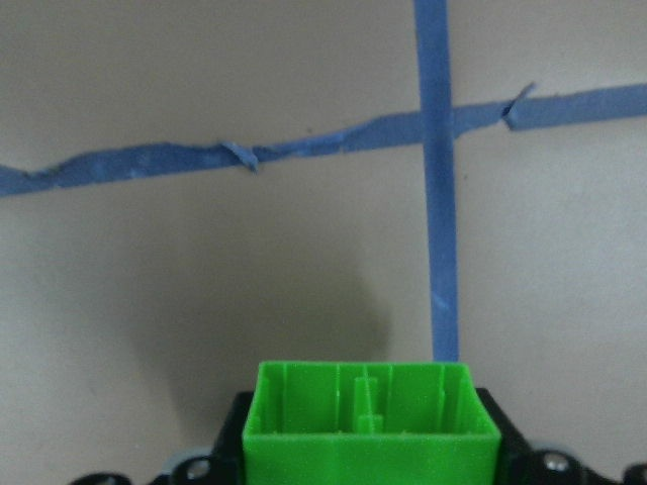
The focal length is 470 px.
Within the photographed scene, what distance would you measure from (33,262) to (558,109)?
0.592 feet

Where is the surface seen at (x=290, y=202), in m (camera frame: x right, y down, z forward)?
(-0.013, -0.012, 0.155)

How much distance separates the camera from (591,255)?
0.168m

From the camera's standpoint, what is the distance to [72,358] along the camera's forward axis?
0.549ft

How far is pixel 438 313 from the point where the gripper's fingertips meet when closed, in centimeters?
4.5

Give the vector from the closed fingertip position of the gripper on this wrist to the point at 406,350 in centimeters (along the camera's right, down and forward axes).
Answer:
(1.8, -1.8, 1.6)

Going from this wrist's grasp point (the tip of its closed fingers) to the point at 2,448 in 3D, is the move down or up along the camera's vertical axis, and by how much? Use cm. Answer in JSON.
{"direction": "down", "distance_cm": 2.0}

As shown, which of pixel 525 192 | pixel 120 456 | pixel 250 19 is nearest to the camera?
pixel 250 19

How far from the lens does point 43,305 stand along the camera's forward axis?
16.1cm

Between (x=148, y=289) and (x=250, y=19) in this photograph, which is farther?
(x=148, y=289)

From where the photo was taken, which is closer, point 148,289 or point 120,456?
point 148,289

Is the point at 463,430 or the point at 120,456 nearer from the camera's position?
the point at 463,430

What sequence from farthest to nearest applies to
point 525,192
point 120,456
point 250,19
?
1. point 120,456
2. point 525,192
3. point 250,19

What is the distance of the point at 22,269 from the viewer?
15.6cm

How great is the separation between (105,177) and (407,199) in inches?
3.87

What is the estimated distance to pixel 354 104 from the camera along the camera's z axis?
0.482ft

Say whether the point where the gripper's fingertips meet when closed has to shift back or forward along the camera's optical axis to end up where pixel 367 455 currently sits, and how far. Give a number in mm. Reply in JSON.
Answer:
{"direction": "back", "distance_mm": 42}

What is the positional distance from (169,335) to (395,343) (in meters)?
0.082

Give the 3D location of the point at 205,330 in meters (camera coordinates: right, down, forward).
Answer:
(-0.044, 0.033, 0.168)

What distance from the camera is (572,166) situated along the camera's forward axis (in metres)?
0.158

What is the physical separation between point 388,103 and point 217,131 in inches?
2.15

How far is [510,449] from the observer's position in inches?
4.53

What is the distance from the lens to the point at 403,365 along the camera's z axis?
144mm

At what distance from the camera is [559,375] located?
7.23 inches

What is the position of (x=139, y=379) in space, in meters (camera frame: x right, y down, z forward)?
(-0.070, 0.052, 0.172)

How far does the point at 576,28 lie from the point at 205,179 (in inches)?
4.94
